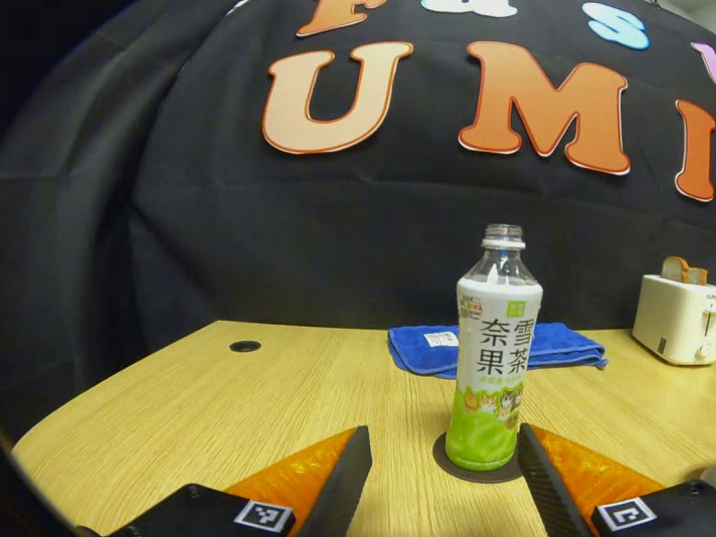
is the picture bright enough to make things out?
yes, the table and the things on it are well lit and easy to see.
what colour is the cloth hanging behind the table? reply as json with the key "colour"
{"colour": "black"}
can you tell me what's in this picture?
a gripper is reaching toward a bottle with a green and white label on a wooden table, with a blue towel and a white toaster behind it and big letters on a black backdrop.
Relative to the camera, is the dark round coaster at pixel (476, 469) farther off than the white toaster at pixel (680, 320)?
Nope.
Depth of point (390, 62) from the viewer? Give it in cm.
55.4 cm.
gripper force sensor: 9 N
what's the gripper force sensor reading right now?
it reads 9 N
